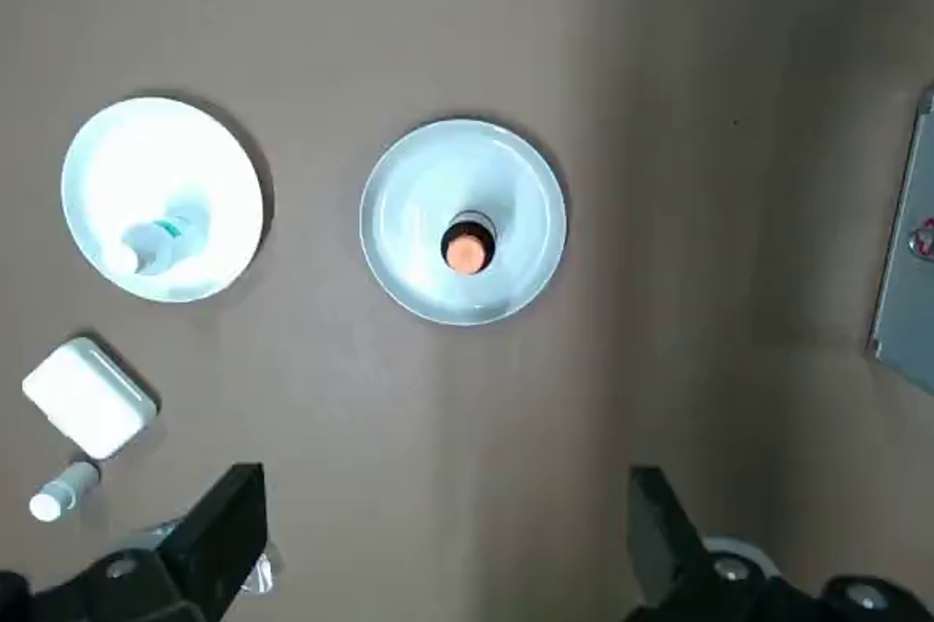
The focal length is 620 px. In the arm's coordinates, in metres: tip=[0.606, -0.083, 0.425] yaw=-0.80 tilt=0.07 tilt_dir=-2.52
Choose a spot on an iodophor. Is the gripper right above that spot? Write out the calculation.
Iodophor: at (468, 247)
Spot straight below the gripper: (484, 259)
Gap right in the picture ≈ -0.011 m
Gap up in the picture ≈ 0.010 m
Picture right, in the arm's axes = (cos(yaw), sin(yaw)) = (cos(-0.80), sin(-0.80)) = (0.697, -0.717)
Picture up, in the arm's axes = (-sin(yaw), cos(yaw)) = (0.717, 0.697)
Move = gap right * picture right + gap up * picture up = -0.011 * (0.697, -0.717) + 0.010 * (0.717, 0.697) = (0.000, 0.015) m
Goal = tip + move = (0.606, -0.083) + (0.000, 0.015) = (0.606, -0.068) m
Distance to move = sqrt(0.000^2 + 0.015^2) = 0.015 m
Lined up (within 0.02 m)? 0.015 < 0.02, so yes
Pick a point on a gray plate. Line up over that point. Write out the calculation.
Gray plate: at (519, 188)
Spot straight below the gripper: (484, 259)
Gap right in the picture ≈ 0.030 m
Gap up in the picture ≈ 0.048 m
Picture right, in the arm's axes = (cos(yaw), sin(yaw)) = (cos(-0.80), sin(-0.80)) = (0.697, -0.717)
Picture up, in the arm's axes = (-sin(yaw), cos(yaw)) = (0.717, 0.697)
Move = gap right * picture right + gap up * picture up = 0.030 * (0.697, -0.717) + 0.048 * (0.717, 0.697) = (0.055, 0.012) m
Goal = tip + move = (0.606, -0.083) + (0.055, 0.012) = (0.661, -0.071) m
Distance to move = sqrt(0.055^2 + 0.012^2) = 0.056 m
Already lined up (within 0.02 m)? 0.056 >= 0.02, so no
